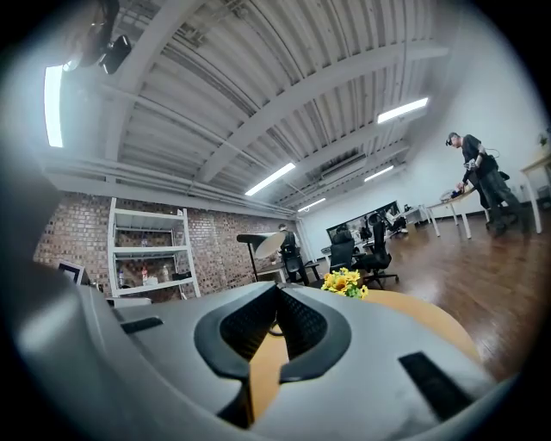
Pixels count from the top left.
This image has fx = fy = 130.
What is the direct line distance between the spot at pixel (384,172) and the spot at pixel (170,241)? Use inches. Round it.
~261 in.
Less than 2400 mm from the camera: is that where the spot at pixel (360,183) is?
No.
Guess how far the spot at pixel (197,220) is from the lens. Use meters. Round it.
~2.42 m.
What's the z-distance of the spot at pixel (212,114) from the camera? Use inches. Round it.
~54 in.
